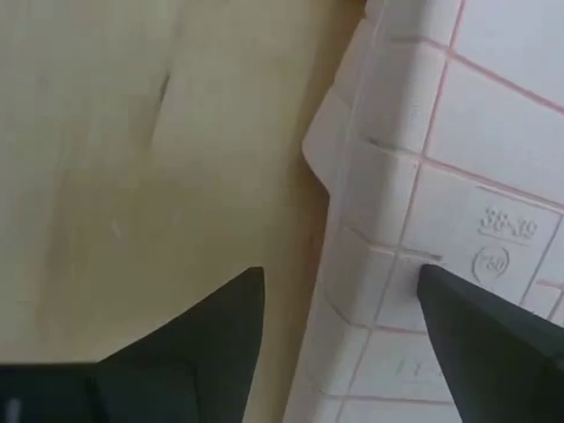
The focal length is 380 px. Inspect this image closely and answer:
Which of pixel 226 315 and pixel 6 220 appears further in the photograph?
pixel 6 220

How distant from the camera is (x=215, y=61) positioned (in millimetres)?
127

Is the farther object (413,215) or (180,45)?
(180,45)

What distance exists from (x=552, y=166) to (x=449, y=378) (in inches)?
2.37

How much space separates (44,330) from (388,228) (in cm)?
10.4

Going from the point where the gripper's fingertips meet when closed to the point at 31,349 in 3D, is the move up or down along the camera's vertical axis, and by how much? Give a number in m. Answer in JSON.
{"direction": "down", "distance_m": 0.021}

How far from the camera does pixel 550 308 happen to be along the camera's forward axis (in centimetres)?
10.7

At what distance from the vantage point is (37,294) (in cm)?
11.6

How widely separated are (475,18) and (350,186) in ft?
0.153

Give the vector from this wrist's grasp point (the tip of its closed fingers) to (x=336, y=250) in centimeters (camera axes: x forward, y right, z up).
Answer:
(-0.7, -0.5, 0.9)

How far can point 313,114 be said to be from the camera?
0.448 feet

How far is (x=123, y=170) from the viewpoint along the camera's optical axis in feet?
0.396

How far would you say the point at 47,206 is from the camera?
115 millimetres

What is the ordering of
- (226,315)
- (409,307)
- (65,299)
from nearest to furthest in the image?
1. (226,315)
2. (409,307)
3. (65,299)

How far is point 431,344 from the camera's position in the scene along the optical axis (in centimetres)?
9.7

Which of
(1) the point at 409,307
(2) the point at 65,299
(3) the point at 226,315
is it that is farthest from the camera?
(2) the point at 65,299

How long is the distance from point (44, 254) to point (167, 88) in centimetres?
6.1

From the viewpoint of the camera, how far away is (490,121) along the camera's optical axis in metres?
0.086

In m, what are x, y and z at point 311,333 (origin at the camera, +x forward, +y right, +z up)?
(0.109, 0.009, -0.035)

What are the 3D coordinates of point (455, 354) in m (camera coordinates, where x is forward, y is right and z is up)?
(0.084, 0.040, -0.033)

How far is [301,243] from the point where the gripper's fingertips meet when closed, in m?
0.034

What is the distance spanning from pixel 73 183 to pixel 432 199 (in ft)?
0.332

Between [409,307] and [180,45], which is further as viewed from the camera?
[180,45]

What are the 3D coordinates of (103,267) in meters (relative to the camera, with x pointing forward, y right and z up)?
(0.121, -0.054, -0.017)

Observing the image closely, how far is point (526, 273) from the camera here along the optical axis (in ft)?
0.333

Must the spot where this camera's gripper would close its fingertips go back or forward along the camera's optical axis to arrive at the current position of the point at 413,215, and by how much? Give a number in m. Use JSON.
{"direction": "back", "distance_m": 0.018}

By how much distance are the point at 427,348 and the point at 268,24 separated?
11.5 centimetres
